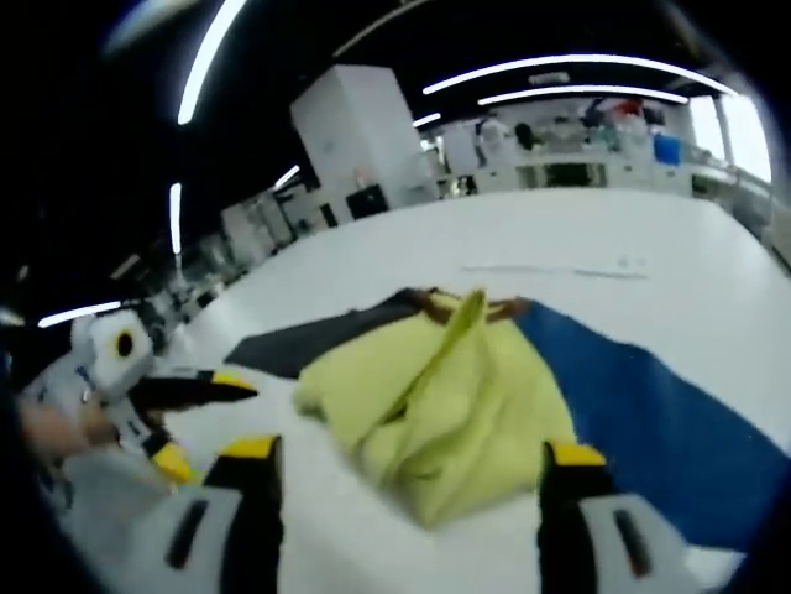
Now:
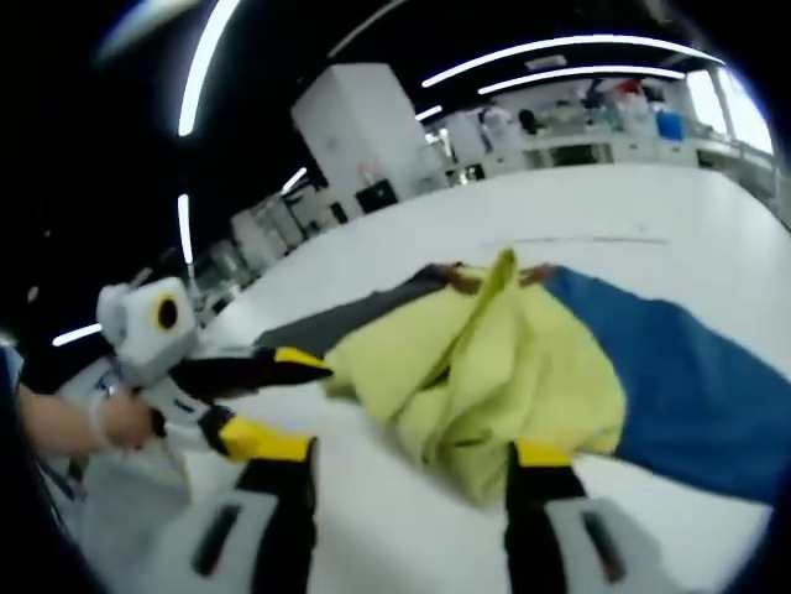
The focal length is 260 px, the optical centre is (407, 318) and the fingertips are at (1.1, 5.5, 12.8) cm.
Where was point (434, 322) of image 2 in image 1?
[404, 350]
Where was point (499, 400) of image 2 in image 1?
[458, 437]
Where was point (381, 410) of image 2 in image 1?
[345, 438]
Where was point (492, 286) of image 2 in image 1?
[459, 328]
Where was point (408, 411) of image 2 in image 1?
[369, 442]
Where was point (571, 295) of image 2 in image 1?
[540, 332]
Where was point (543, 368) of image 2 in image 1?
[503, 408]
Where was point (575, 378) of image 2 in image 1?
[533, 420]
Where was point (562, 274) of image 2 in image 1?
[535, 309]
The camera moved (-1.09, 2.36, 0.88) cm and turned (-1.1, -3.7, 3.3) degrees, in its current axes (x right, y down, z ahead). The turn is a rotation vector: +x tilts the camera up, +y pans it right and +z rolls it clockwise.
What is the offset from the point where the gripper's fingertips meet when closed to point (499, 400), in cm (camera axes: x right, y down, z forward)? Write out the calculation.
Same point in image 1: (458, 437)
Lens distortion: too large to triangulate
Depth ≈ 13.3 cm
Right of the camera ≈ 5.2 cm
Down from the camera ≈ 4.5 cm
Offset = (right, down, depth) - fingertips = (5.2, 4.5, 13.3) - (1.1, 5.5, 12.8) = (4.1, -1.0, 0.5) cm
Between the fingers? maybe
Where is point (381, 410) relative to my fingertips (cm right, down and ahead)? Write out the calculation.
Same point in image 1: (345, 438)
Lens distortion: too large to triangulate
Depth ≈ 16.1 cm
Right of the camera ≈ -1.7 cm
Down from the camera ≈ 5.9 cm
Offset = (right, down, depth) - fingertips = (-1.7, 5.9, 16.1) - (1.1, 5.5, 12.8) = (-2.8, 0.4, 3.3) cm
Between the fingers? no
